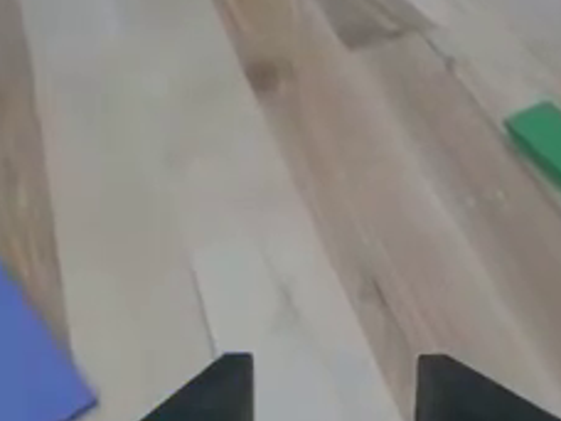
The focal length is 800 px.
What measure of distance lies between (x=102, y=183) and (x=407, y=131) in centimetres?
11.6

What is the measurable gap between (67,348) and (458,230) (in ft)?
0.432

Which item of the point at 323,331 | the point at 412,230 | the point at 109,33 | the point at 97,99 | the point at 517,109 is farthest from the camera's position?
the point at 109,33

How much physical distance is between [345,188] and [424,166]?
0.029 m

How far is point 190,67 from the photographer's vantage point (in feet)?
1.132

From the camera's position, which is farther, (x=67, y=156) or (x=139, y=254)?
(x=67, y=156)

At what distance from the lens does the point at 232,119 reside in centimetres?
31.8

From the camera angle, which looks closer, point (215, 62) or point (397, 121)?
point (397, 121)

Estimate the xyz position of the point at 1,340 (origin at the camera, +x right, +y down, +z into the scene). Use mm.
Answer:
(-89, 41, 250)

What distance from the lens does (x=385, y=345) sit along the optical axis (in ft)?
0.778

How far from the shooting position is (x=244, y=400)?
0.299 feet

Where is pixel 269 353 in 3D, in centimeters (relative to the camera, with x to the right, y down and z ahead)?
(-0.3, 4.3, 24.0)

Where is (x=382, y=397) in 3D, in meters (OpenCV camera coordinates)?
(0.029, 0.053, 0.225)

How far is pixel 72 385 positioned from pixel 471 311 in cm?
12.2

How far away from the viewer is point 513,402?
89mm

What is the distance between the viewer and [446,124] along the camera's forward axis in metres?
0.300

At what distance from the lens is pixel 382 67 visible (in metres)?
0.329

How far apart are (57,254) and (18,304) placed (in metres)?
0.025

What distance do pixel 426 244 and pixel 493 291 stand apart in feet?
0.089

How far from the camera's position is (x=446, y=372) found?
0.322ft

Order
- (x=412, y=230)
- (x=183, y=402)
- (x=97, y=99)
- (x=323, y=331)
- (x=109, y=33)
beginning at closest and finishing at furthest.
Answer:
1. (x=183, y=402)
2. (x=323, y=331)
3. (x=412, y=230)
4. (x=97, y=99)
5. (x=109, y=33)

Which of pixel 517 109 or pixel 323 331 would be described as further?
pixel 517 109

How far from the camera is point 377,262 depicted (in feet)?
0.851
